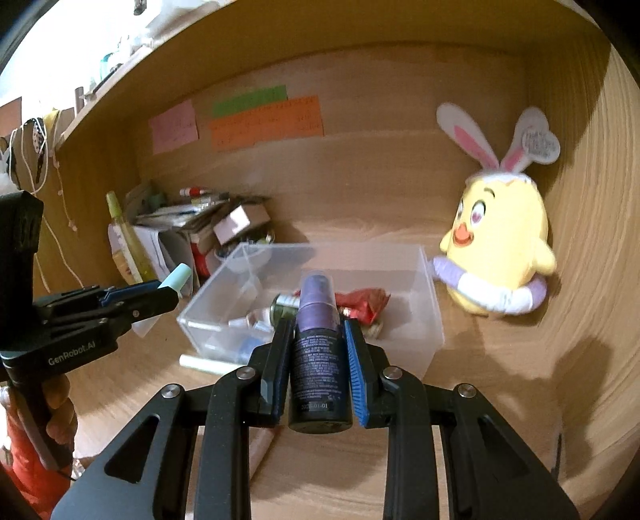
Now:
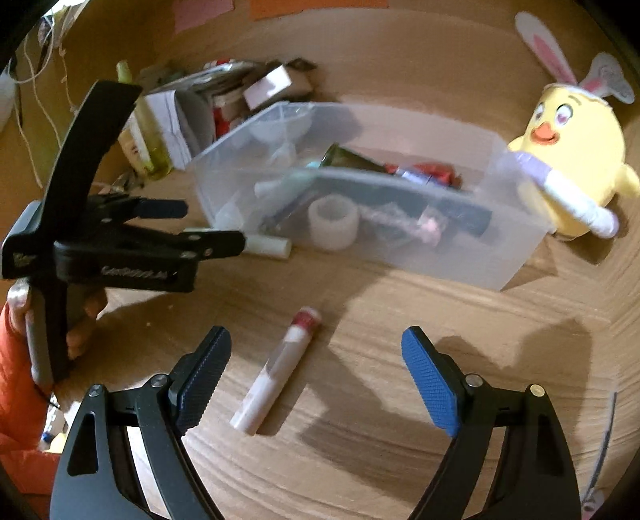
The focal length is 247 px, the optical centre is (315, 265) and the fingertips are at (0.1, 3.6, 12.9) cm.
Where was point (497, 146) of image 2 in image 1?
[420, 259]
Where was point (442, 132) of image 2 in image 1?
[374, 255]
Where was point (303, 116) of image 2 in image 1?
[262, 251]
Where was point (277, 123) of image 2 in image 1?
[242, 259]
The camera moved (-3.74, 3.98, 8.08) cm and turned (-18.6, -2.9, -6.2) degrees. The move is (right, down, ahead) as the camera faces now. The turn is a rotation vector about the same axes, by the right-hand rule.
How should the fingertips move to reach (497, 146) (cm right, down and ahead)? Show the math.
Match in image 1: (420, 259)
Lens distortion: too large to triangulate
Depth by eye ≈ 18.0 cm
Right of the camera ≈ 18.7 cm
Down from the camera ≈ -12.3 cm
Offset = (right, down, depth) - fingertips = (18.7, -12.3, 18.0) - (0.1, 3.6, 12.9) = (18.6, -15.9, 5.1) cm
Between the fingers? no
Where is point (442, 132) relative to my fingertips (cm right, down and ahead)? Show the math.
Match in image 1: (374, 255)
Lens distortion: too large to triangulate
Depth by eye ≈ 21.1 cm
Right of the camera ≈ 13.5 cm
Down from the camera ≈ -14.3 cm
Offset = (right, down, depth) - fingertips = (13.5, -14.3, 21.1) - (0.1, 3.6, 12.9) = (13.4, -17.9, 8.2) cm
Between the fingers? no
